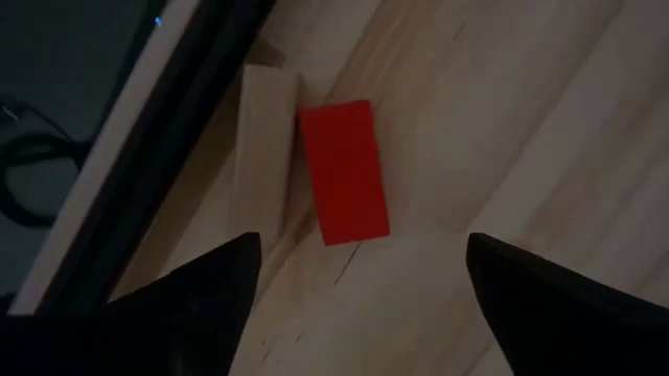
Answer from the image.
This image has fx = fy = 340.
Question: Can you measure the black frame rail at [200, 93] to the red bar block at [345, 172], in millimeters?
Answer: About 71 millimeters.

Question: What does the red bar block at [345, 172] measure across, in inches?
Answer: 1.2 inches wide.

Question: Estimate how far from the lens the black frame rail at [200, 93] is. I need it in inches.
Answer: 5.6 inches, roughly.

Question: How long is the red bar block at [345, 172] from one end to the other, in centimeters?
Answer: About 6.0 centimeters, I think.

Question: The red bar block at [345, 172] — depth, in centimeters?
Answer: Somewhere near 14.5 centimeters.

